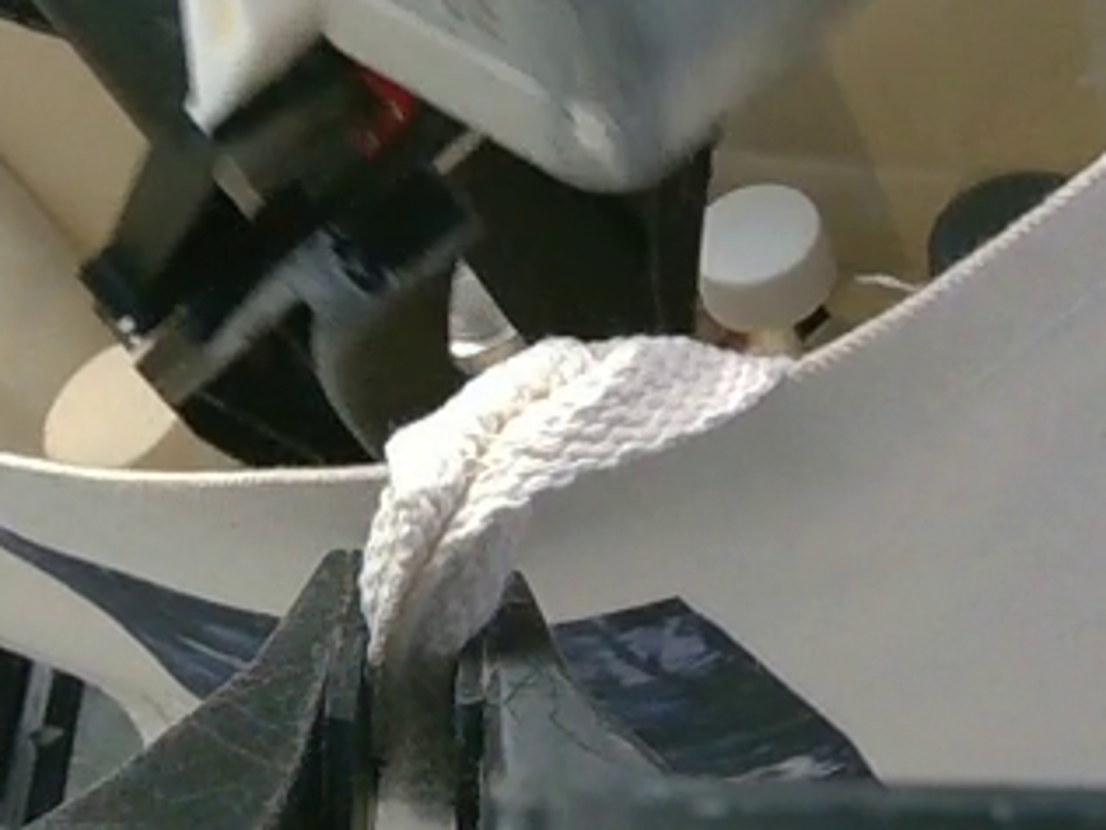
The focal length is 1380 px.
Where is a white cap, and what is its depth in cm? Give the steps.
Location: (764, 253)
Endpoints: (768, 187), (768, 330)
Size in the image = 330 − 187 = 143 px
Physical size ≈ 3.3 cm
Depth = focal length × physical size / size in the image = 1380 × 3.3 / 143 = 31.8 cm
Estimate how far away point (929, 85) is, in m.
0.311
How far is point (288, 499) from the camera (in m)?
0.158
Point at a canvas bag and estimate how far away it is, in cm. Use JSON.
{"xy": [1083, 516], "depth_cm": 17.2}
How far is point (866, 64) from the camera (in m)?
0.313
